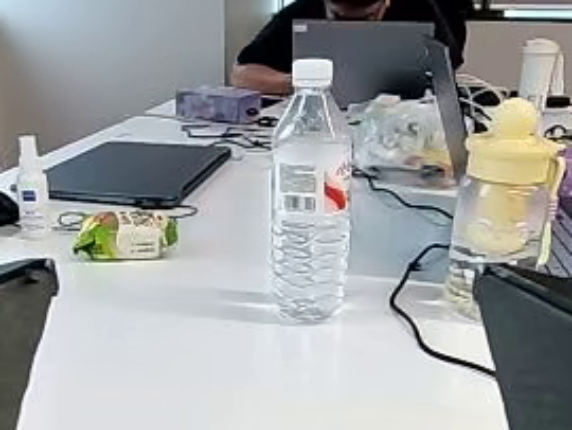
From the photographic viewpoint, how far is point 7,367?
0.08m

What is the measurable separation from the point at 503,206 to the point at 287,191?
7.05 inches

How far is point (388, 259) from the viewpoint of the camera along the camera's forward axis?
67.7 cm

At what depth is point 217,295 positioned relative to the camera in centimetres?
60.3

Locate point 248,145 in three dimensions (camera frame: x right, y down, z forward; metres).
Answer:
(-0.071, -0.133, 1.232)

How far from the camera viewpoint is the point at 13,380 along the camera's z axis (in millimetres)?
85

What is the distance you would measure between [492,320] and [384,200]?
2.661ft

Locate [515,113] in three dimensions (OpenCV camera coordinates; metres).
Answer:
(0.189, -0.083, 0.534)

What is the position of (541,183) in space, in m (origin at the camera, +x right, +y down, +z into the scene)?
(0.205, -0.025, 0.516)

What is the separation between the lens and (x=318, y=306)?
534 mm

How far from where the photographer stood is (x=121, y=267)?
65.8 cm

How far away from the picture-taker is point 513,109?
0.54 meters

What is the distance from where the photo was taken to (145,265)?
663 millimetres

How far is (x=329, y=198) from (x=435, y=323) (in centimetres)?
15.4

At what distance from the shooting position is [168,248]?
71.0 centimetres
